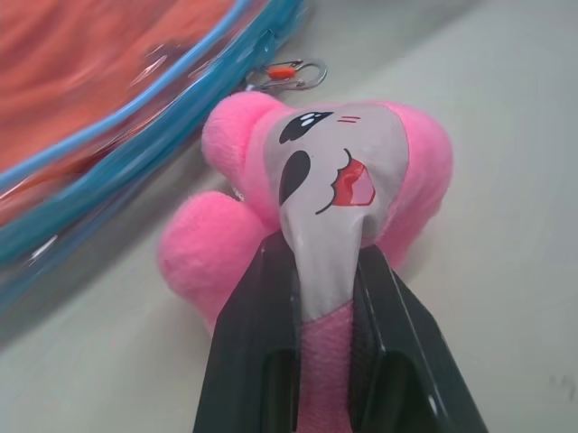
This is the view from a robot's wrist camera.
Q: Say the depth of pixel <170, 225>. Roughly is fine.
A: Approximately 4 inches.
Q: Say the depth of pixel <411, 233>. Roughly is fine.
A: Approximately 4 inches.
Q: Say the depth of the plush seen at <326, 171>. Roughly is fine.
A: Approximately 3 inches.
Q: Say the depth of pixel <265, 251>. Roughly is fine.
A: Approximately 3 inches.
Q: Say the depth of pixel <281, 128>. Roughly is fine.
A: Approximately 4 inches.
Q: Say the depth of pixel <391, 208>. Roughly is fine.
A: Approximately 3 inches.
